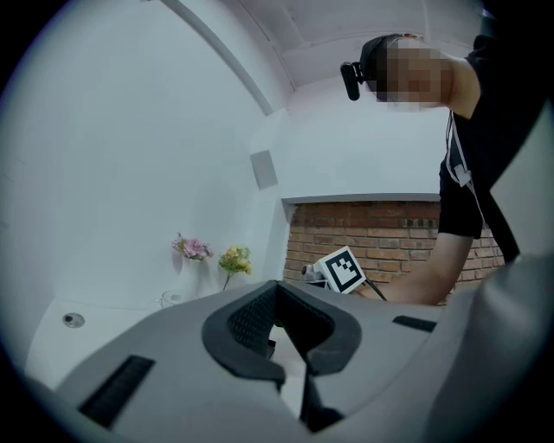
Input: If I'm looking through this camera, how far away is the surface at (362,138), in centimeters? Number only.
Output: 65.3
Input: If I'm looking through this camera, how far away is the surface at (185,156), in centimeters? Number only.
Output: 43.2
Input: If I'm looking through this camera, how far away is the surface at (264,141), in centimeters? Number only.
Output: 73.7
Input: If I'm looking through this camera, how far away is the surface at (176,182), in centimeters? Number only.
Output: 41.1
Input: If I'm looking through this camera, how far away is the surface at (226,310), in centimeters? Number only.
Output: 6.3
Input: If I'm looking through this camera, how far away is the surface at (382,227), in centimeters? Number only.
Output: 60.4
